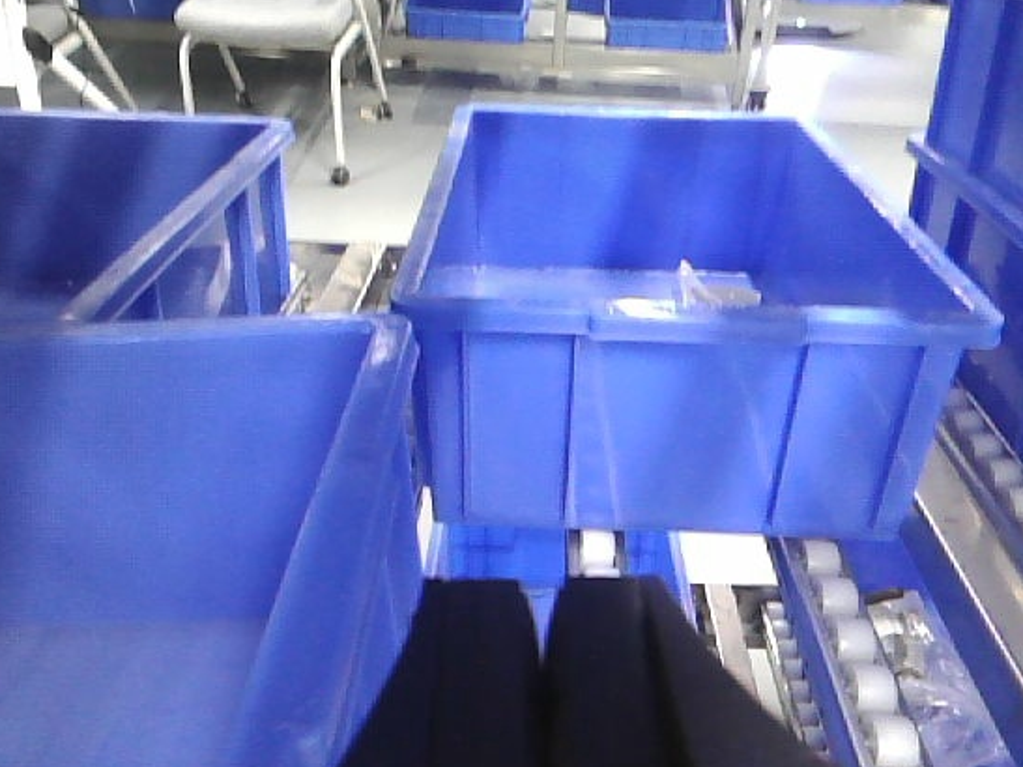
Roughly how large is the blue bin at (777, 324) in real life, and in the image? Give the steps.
Physical size ≈ 33.4 cm
Edge pixels: (400, 312), (996, 331)
Size in pixels = sqrt((996 - 400)^2 + (331 - 312)^2) = 596 px
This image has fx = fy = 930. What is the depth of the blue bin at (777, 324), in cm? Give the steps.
Depth = focal length * physical size / size in pixels = 930 * 33.4 / 596 = 52.1 cm
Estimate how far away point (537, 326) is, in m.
0.528
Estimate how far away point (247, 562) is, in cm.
47.3
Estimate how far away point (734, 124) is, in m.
0.879
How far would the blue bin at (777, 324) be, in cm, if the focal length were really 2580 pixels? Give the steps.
Depth = focal length * physical size / size in pixels = 2580 * 33.4 / 596 = 144.6 cm
